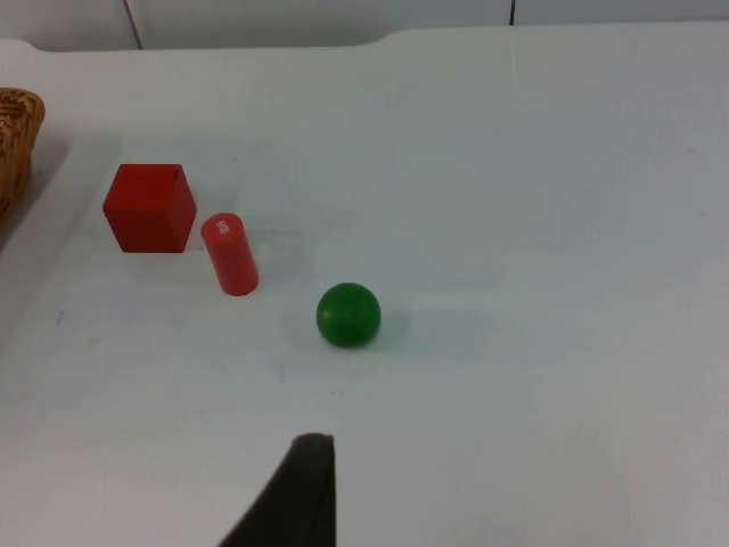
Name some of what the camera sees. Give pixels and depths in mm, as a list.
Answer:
- red cube (149, 205): 505 mm

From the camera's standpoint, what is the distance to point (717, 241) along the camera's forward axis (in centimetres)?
51.8

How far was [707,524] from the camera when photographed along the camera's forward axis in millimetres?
384

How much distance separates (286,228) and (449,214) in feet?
0.428

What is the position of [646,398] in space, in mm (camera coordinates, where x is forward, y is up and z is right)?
(437, -66, 177)

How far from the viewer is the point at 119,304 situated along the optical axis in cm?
51.3

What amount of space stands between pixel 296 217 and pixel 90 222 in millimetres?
169

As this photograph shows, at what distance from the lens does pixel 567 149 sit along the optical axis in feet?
1.952

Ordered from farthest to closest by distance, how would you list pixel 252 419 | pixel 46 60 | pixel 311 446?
pixel 46 60 → pixel 252 419 → pixel 311 446

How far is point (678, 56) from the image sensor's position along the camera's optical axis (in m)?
0.672

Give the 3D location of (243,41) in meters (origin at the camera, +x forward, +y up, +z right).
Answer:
(0.758, 0.273, -0.130)

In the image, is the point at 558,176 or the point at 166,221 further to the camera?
the point at 558,176

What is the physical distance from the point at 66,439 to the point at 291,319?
16.3 cm

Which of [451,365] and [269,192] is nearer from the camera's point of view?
[451,365]

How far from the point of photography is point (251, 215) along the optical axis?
1.856ft

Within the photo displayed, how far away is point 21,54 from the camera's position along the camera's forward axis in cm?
74.6

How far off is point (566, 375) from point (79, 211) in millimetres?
408

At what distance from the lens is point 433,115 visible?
2.091 ft
